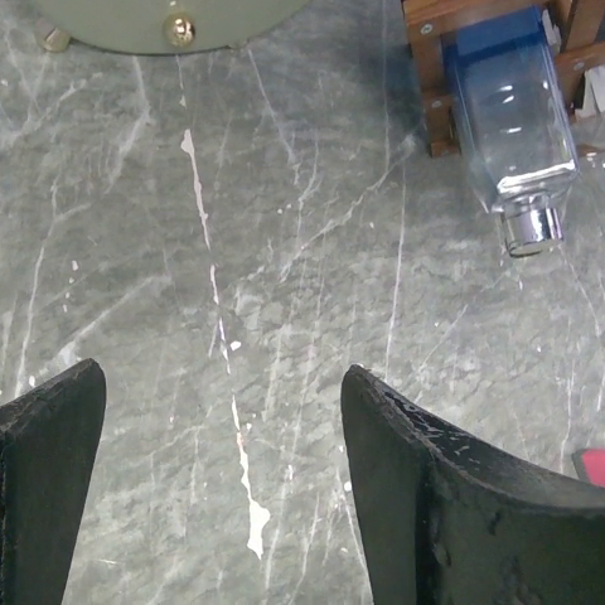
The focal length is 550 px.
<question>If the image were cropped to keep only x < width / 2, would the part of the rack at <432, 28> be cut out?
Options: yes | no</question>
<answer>yes</answer>
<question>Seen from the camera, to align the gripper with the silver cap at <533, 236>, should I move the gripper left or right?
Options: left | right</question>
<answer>right</answer>
